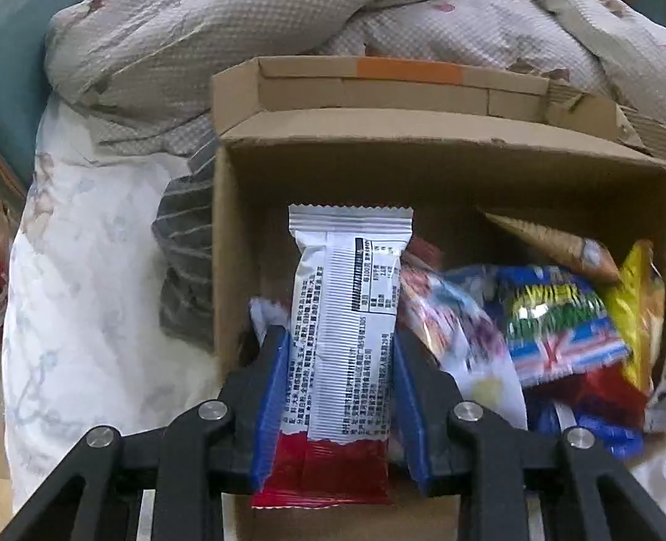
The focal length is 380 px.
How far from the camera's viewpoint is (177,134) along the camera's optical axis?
1.149 ft

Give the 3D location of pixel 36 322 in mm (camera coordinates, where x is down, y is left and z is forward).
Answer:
(53, 268, 266)

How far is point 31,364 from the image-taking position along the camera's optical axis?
0.248 meters

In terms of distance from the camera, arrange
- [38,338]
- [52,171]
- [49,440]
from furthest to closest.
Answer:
[52,171]
[38,338]
[49,440]

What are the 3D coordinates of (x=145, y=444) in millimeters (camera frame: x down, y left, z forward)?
(38, 40, 69)

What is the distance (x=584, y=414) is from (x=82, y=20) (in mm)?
576

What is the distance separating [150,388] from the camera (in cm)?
24.8

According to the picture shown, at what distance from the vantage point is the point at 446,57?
0.374 meters

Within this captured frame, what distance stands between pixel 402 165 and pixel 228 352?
0.117 m

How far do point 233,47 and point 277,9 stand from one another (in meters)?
0.054

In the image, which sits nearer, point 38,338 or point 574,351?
point 574,351

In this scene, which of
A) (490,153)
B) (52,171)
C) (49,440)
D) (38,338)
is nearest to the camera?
(490,153)

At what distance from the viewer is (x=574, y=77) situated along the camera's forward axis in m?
0.351

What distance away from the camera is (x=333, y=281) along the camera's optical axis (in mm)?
120

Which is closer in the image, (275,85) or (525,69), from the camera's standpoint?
(275,85)

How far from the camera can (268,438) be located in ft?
0.263

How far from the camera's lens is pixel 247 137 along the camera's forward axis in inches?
5.84

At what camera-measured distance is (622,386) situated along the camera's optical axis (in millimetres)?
153

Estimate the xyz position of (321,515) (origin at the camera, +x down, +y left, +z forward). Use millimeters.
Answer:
(121, 6, 160)

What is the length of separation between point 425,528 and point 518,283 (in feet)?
0.440

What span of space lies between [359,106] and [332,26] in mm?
110

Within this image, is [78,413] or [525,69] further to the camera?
[525,69]

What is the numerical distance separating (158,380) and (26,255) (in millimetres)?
215
